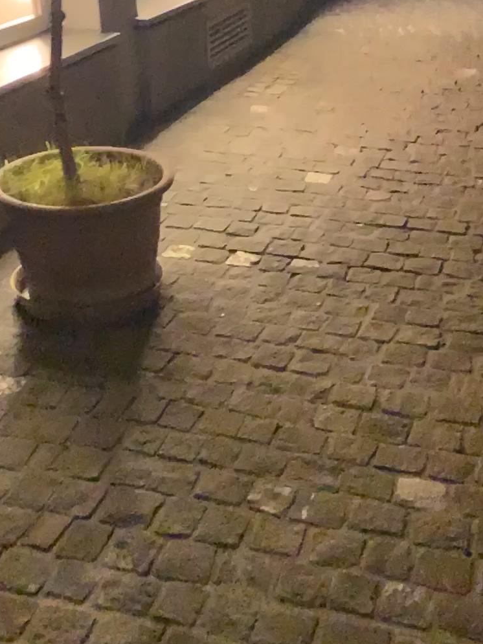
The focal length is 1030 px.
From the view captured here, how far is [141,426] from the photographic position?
2.31 metres

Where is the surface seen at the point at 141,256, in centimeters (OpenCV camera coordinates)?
(-27, -18, 274)

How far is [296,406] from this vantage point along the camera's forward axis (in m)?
2.39

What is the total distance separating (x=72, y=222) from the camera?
255cm

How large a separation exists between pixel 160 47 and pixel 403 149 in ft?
3.81

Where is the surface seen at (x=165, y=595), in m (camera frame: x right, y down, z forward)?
(-0.14, 0.49, 1.85)

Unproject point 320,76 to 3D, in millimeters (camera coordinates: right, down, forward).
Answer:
(378, -1171, 4891)

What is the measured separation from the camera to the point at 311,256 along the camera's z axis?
312 cm

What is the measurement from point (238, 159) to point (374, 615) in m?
2.43

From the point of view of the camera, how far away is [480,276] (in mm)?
3003

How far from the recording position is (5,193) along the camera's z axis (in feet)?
8.58

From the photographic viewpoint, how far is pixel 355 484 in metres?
2.13

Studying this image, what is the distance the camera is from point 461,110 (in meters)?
4.42

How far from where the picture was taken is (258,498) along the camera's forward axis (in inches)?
82.3
